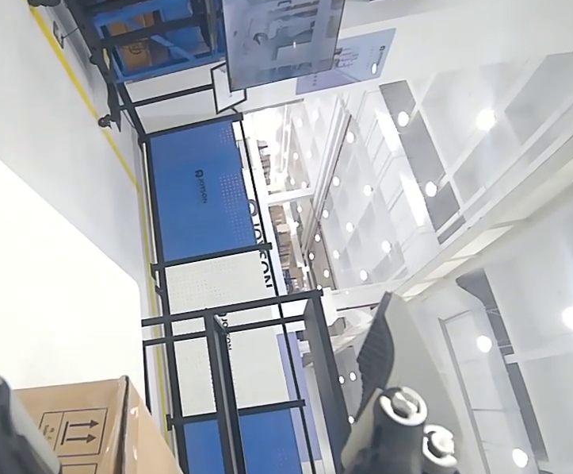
<question>What distance is there between point column 196, row 381 and point column 465, row 75 (metres)? Reply in plain English.</question>
<answer>Just about 4.36 meters.</answer>
<question>What distance is there between point column 313, row 330 and point column 78, row 54 (metres)? Reply in plain English.</question>
<answer>Just about 2.52 meters.</answer>
<question>What distance is there between point column 143, row 53 and point column 166, row 94 (metres)? Reply in plain English.</question>
<answer>Just about 0.43 meters.</answer>
<question>Which is the more faraway one, point column 78, row 54 or point column 143, row 53? Reply in plain English.</question>
<answer>Point column 143, row 53 lies farther out.</answer>
<question>Depth reading at point column 465, row 75 (metres)? Reply in plain English.</question>
<answer>Somewhere near 4.80 meters.</answer>
<question>Distance of point column 488, row 309 from the lens (metres)? Reply in plain English.</question>
<answer>I'd say 5.20 meters.</answer>
<question>Point column 166, row 94 is how far from the camera (metres)? Reply in plain English.</question>
<answer>3.45 meters or so.</answer>
